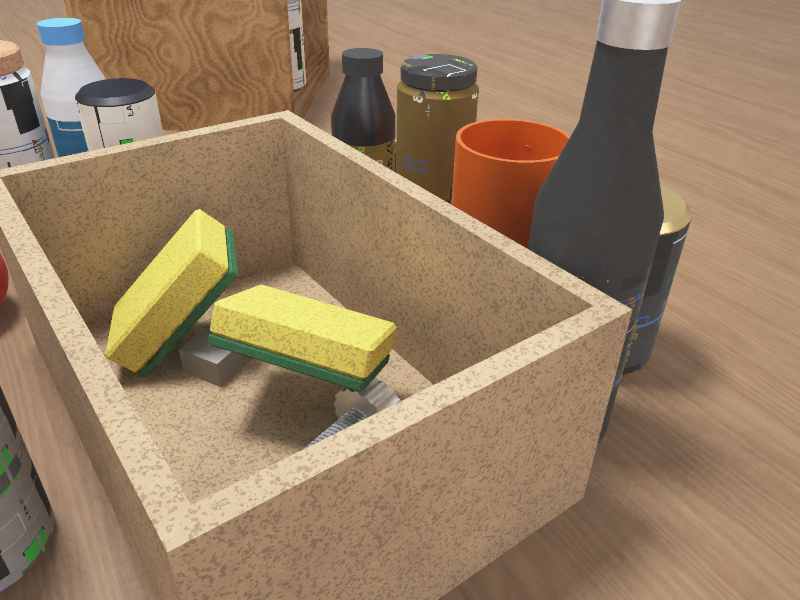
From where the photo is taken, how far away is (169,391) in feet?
1.334

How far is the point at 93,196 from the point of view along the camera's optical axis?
41.5 centimetres

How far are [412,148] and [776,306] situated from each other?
0.320 metres

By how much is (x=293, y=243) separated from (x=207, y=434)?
0.188 metres

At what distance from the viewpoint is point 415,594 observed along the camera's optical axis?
0.286 m

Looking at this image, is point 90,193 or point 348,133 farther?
point 348,133

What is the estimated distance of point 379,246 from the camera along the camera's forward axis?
414mm

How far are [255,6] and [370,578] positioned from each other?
2.000 feet

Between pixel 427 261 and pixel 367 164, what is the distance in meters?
0.074

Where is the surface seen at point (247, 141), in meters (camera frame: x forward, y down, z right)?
(0.460, -0.108, -0.104)

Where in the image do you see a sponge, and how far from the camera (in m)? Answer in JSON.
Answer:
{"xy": [303, 335], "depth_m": 0.338}

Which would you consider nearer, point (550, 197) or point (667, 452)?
point (550, 197)

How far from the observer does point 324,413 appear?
0.394m

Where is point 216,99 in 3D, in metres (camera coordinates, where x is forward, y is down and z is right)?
(0.747, -0.223, -0.204)

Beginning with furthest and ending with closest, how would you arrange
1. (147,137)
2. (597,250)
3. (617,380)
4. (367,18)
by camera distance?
(367,18) → (147,137) → (617,380) → (597,250)

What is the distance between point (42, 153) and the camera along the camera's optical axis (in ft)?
1.747

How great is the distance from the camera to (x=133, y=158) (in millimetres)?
419

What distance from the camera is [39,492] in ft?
1.013
